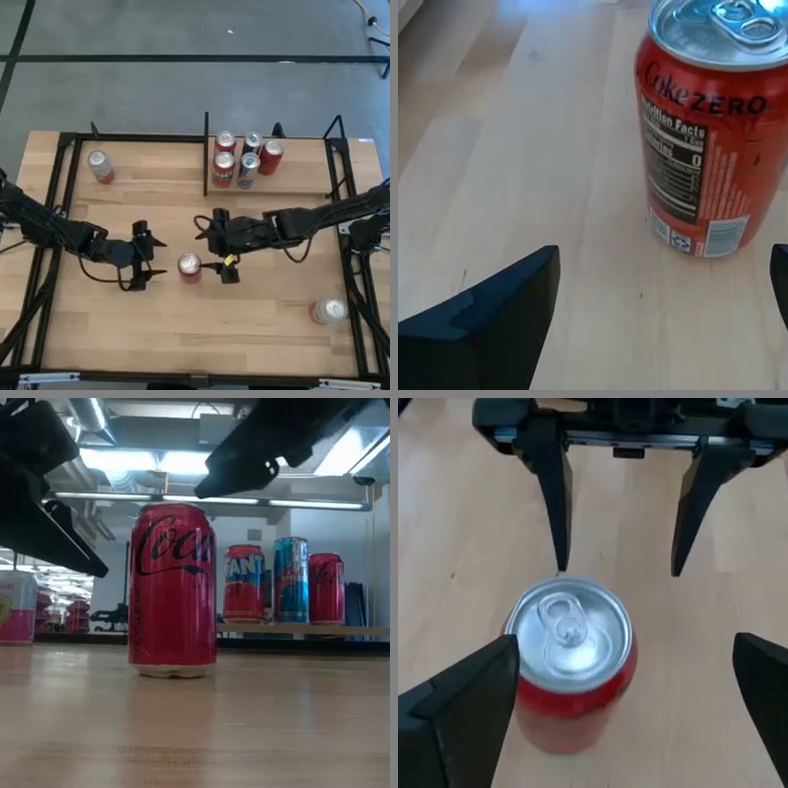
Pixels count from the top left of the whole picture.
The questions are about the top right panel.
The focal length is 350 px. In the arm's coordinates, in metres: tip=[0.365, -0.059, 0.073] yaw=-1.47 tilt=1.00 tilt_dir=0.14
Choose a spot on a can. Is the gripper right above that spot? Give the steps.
Can: at (732, 119)
Spot straight below the gripper: (657, 337)
Gap right in the image ~ 0.025 m
Gap up in the image ~ 0.035 m
Image right, in the arm's axes = (cos(yaw), sin(yaw)) = (cos(-1.47), sin(-1.47)) = (0.101, -0.995)
Image up, in the arm's axes = (-sin(yaw), cos(yaw)) = (0.995, 0.101)
Move = gap right * image right + gap up * image up = 0.025 * (0.101, -0.995) + 0.035 * (0.995, 0.101) = (0.037, -0.021) m
Target = tip + move = (0.365, -0.059) + (0.037, -0.021) = (0.402, -0.080) m
Length of the move = sqrt(0.037**2 + (-0.021)**2) = 0.043 m
Lined up (within 0.02 m)? 0.043 >= 0.02, so no
